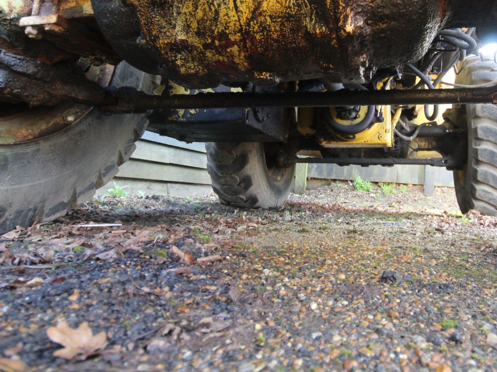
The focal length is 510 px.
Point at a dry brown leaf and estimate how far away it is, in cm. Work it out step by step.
Position in the image: (76, 340)
Endpoints: (47, 336), (106, 344)
Apparent size = √((106 − 47)² + (344 − 336)²) = 60 px
True size ≈ 8.9 cm
Depth = focal length × true size / apparent size = 510 × 8.9 / 60 = 75.7 cm
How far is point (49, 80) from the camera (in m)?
1.185
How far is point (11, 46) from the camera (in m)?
1.131
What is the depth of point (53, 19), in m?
0.998
